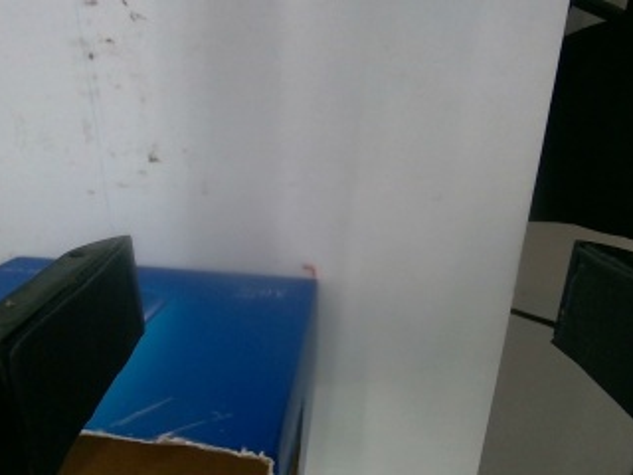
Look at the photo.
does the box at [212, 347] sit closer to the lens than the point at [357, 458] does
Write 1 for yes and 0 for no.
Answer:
1
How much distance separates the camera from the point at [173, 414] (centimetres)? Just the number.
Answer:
18
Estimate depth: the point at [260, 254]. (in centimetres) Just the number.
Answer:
31
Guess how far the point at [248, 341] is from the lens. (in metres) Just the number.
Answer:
0.24
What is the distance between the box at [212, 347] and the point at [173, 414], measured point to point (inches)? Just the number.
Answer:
2
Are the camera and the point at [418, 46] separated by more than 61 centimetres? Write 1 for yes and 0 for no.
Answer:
0
